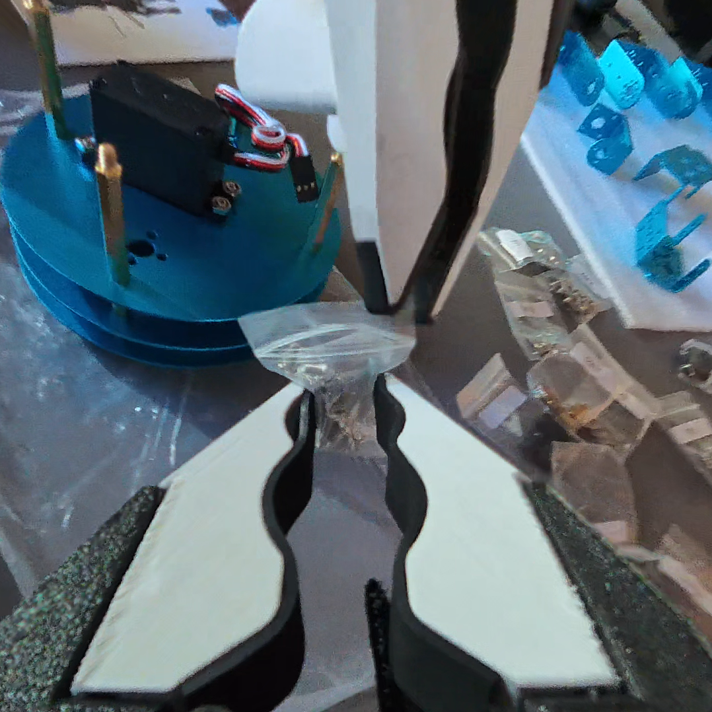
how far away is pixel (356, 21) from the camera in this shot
I'd estimate 0.106 metres.
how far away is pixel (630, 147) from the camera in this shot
I'd estimate 0.399 metres.
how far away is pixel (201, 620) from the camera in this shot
I'd estimate 0.066 metres.
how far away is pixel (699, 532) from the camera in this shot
I'd estimate 0.245 metres.
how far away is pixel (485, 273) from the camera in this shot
I'd estimate 0.309 metres.
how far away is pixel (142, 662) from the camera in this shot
I'd estimate 0.060 metres.
